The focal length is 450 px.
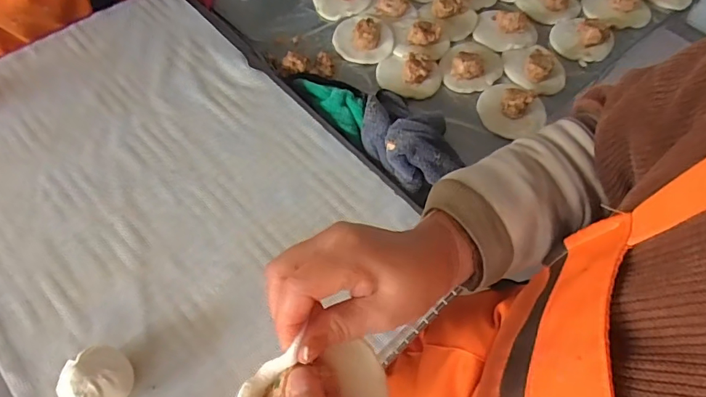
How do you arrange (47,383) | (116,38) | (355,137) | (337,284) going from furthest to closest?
1. (116,38)
2. (355,137)
3. (47,383)
4. (337,284)

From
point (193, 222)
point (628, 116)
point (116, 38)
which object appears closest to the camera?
point (628, 116)

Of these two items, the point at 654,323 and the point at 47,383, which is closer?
the point at 654,323

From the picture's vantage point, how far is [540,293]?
0.300 meters

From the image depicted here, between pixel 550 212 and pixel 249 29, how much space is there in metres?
0.513

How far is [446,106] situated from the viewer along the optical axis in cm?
59.2

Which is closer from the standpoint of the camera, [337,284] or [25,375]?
[337,284]

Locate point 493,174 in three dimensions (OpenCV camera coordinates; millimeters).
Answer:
(95, -16, 302)

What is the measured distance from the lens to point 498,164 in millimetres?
307

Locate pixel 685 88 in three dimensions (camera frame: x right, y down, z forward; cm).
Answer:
(18.5, -6.1, 24.9)

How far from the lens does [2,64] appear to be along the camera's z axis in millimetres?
569

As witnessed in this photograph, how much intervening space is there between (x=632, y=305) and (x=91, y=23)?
2.282 feet

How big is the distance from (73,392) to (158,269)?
0.426 feet

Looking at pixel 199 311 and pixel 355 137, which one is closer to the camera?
pixel 199 311

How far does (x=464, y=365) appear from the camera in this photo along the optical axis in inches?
18.35

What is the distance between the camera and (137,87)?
0.566 meters

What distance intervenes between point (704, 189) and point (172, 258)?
0.434m

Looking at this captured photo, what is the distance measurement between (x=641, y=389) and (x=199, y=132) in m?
0.486

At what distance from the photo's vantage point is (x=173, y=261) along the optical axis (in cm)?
45.8

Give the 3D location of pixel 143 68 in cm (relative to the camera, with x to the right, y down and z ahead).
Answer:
(-27.3, -16.9, 58.2)

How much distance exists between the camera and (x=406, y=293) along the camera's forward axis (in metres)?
0.250

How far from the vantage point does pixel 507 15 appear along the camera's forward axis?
2.104 feet

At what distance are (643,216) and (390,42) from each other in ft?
1.597
